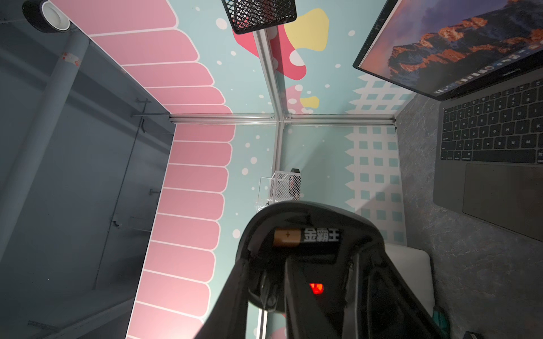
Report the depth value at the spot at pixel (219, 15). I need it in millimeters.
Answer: 451 mm
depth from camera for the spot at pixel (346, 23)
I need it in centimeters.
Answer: 42.8 cm
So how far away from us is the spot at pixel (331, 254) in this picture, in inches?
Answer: 4.4 in
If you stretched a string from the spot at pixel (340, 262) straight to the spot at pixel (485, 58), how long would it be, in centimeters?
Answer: 37.6 cm
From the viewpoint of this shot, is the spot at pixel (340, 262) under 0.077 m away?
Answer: No
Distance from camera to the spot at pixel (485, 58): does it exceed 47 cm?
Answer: No
